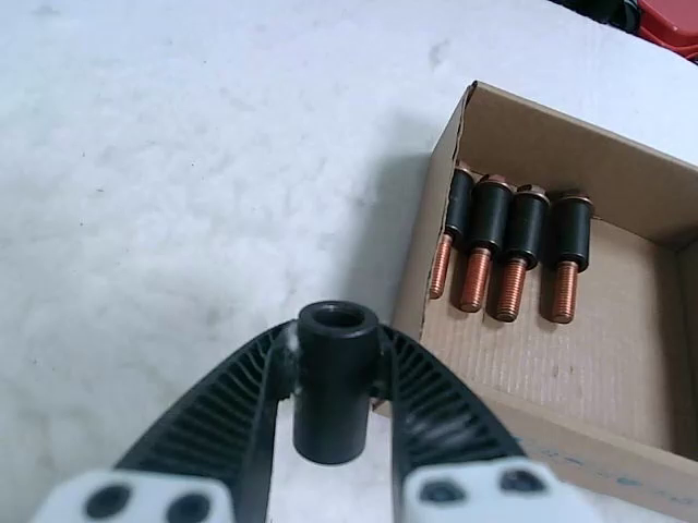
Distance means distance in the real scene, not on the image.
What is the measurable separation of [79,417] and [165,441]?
0.115m

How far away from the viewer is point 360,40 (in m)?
0.309

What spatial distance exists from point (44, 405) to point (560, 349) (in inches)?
8.53

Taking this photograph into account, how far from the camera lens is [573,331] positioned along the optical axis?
0.240 meters

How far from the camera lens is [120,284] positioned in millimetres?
205

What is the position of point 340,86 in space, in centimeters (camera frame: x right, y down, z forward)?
(-0.9, -10.2, 28.7)

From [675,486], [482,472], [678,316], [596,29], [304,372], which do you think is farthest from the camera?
[596,29]

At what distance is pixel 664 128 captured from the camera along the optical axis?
34.0 cm

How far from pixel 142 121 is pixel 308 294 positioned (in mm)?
122

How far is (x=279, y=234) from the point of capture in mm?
229

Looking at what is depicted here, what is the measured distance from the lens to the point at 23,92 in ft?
0.773

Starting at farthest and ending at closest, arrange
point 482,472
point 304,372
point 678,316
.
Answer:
point 678,316 → point 304,372 → point 482,472

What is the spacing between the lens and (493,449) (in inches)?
3.36

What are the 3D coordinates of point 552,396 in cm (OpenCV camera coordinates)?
(8.8, 6.0, 22.2)

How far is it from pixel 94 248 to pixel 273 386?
5.48 inches

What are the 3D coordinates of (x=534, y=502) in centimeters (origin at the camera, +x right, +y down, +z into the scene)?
(2.6, 3.5, 7.3)

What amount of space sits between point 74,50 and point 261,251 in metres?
0.148

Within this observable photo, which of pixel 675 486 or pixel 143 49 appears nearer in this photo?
pixel 675 486

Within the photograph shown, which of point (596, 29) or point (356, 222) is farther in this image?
point (596, 29)

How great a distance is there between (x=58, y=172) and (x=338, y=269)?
0.435ft

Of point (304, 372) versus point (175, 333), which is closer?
point (304, 372)

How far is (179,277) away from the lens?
0.212 meters

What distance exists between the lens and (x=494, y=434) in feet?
0.293
